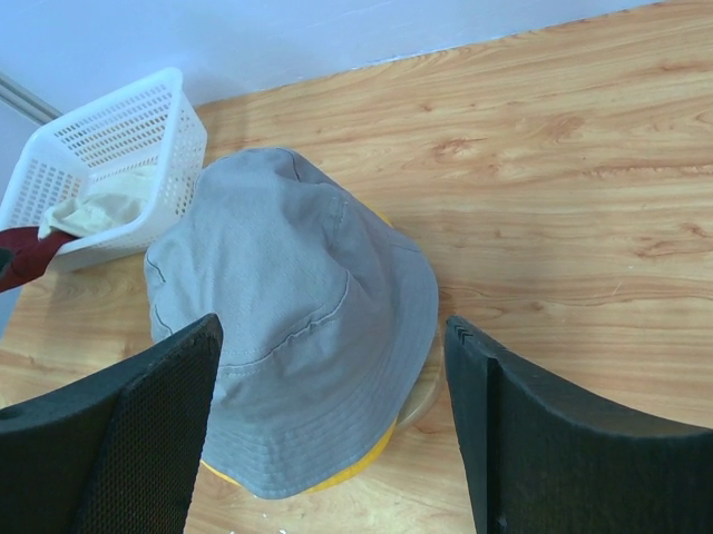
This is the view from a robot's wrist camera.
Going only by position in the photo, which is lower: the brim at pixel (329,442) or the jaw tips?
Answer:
The brim at pixel (329,442).
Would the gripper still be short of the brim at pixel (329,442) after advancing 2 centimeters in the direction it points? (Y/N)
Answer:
Y.
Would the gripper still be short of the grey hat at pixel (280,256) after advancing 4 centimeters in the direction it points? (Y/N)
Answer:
Y.
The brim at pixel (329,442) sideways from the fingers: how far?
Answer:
1.0 centimeters to the left.
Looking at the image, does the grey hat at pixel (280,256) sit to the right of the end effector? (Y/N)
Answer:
N.
